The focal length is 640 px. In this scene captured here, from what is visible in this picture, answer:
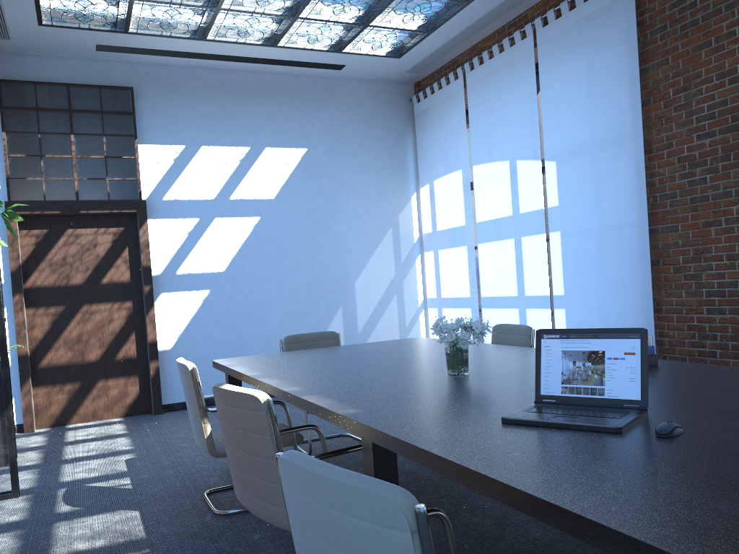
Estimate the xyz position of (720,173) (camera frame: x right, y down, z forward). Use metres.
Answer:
(2.58, -0.95, 4.71)

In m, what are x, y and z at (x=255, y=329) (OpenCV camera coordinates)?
(-1.40, 0.33, 7.81)

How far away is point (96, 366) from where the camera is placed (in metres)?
7.13

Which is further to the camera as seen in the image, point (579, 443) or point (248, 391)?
point (248, 391)

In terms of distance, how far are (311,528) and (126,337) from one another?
6.41 metres

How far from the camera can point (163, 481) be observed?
15.0 ft

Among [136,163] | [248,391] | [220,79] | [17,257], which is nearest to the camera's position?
[248,391]

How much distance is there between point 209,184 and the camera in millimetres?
7591

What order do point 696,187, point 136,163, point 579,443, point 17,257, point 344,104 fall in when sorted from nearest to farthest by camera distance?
point 579,443 → point 696,187 → point 17,257 → point 136,163 → point 344,104

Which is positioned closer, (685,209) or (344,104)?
(685,209)

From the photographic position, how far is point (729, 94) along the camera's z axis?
4592 mm

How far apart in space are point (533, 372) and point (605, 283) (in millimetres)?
2926

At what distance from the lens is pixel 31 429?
673 centimetres

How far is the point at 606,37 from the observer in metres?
5.49

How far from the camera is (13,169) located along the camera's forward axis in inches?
264

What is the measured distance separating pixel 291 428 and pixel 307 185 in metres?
5.48

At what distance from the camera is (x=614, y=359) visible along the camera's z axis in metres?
2.15

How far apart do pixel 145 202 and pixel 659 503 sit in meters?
6.85

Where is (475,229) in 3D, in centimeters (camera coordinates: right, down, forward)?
(141, -97, 850)

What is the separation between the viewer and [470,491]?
3889mm

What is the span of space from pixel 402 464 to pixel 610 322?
2427mm

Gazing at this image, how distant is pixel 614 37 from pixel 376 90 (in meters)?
3.71
